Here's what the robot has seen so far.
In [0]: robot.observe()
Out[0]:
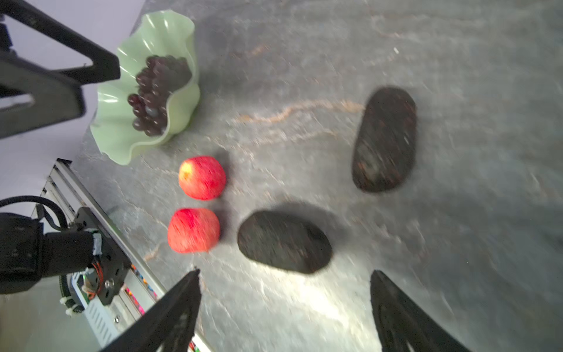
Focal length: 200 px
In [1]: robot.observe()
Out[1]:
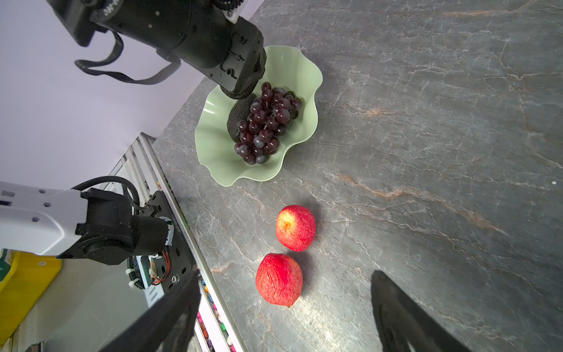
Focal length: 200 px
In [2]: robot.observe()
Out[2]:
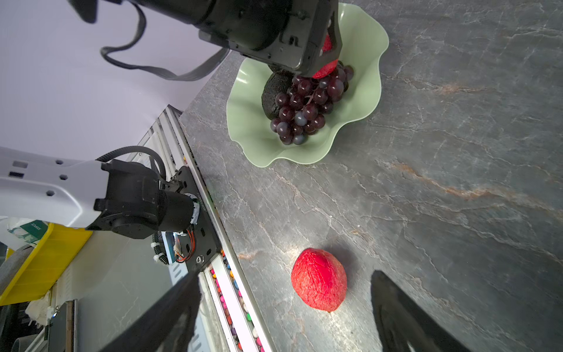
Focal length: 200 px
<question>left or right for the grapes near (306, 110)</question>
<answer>right</answer>
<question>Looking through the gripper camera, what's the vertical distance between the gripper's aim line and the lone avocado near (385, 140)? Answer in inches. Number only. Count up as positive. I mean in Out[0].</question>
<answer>1.5</answer>
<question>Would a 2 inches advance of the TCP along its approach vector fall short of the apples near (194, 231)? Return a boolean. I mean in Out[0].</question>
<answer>true</answer>
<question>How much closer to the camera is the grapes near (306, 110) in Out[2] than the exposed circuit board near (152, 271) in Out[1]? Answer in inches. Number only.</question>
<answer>4.7</answer>
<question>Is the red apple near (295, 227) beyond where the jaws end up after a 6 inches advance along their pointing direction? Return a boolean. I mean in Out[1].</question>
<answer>false</answer>
